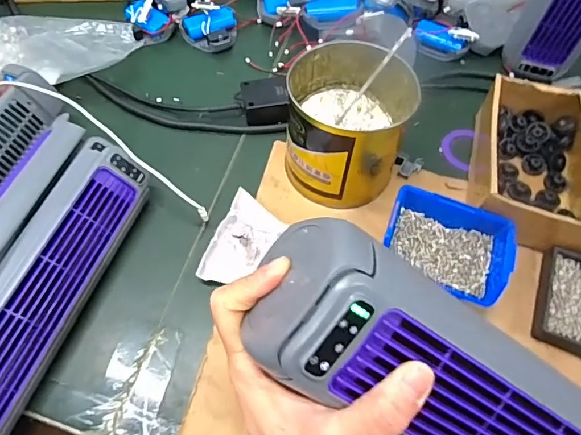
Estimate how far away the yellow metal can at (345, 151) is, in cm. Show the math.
Endpoints: (353, 39), (353, 208)
Physical size ≈ 17.5 cm
Size in pixels = 208 - 39 = 169 px
Focal length ≈ 450 px
Depth = focal length × physical size / size in pixels = 450 × 17.5 / 169 = 46.6 cm
